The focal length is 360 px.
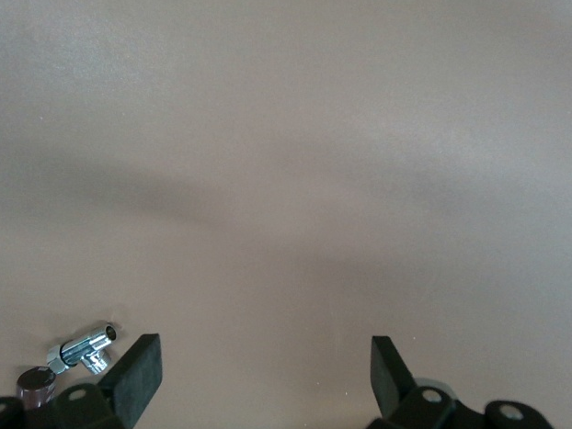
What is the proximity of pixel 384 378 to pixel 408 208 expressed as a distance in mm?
226

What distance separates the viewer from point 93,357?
12.74 inches

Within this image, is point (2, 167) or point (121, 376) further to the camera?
point (2, 167)

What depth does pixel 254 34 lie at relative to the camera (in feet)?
0.901

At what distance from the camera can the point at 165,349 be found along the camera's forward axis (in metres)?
0.346

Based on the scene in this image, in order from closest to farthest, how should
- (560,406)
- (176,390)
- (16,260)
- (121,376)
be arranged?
(121,376), (16,260), (176,390), (560,406)

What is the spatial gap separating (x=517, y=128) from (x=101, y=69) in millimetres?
351

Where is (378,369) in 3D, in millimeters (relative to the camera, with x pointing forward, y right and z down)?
(136, 36, 60)

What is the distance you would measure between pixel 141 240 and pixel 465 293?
12.59 inches

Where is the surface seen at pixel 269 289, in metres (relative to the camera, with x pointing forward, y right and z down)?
(0.338, -0.015, 0.072)

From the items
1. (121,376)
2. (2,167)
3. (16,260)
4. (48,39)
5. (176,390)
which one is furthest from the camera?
(176,390)

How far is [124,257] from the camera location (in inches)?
12.42

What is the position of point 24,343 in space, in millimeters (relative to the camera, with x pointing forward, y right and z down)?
(330, -245, 121)

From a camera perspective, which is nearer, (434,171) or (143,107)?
(143,107)

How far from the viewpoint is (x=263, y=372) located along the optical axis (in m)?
0.364

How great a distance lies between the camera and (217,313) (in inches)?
13.38

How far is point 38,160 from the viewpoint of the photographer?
28.6cm

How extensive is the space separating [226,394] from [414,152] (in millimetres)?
305

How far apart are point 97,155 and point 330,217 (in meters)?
0.202

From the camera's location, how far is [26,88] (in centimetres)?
27.1

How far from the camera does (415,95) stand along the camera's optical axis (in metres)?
0.299

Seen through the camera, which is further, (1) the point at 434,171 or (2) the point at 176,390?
(2) the point at 176,390

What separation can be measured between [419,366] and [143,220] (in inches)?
12.65
